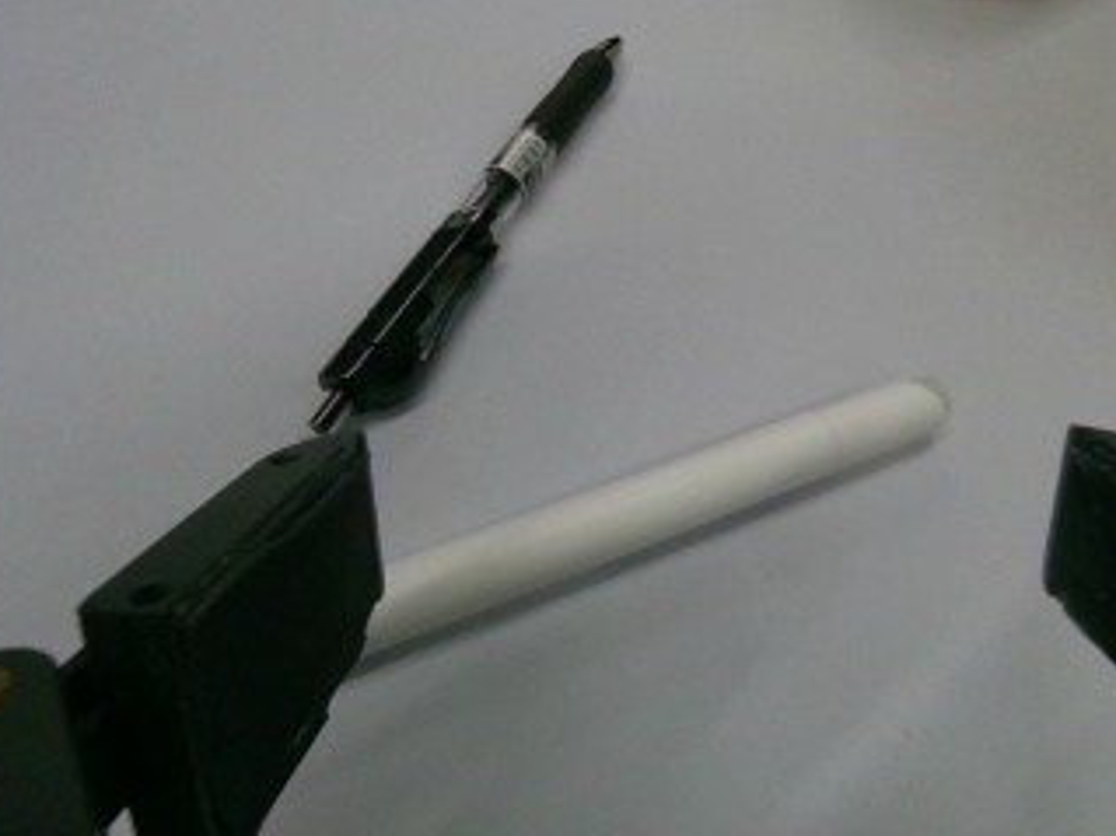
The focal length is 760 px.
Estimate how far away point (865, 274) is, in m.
0.18
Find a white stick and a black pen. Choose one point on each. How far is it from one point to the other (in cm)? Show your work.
White stick: pixel (568, 536), depth: about 13.0 cm
Black pen: pixel (372, 372), depth: about 14.4 cm
Difference across the image: about 4.8 cm
Depth difference = 14.4 - 13.0 = 1.4 cm
Distance = sqrt(difference across the image^2 + depth difference^2) = sqrt(4.8^2 + 1.4^2) = 5.0 cm
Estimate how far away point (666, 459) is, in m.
0.15
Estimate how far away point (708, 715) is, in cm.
12.4
